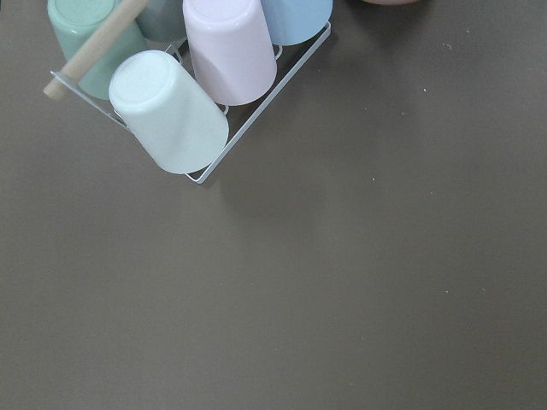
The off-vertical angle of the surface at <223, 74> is 22°.
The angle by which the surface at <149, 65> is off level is 11°.
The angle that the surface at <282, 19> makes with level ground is 75°.
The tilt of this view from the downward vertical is 9°.
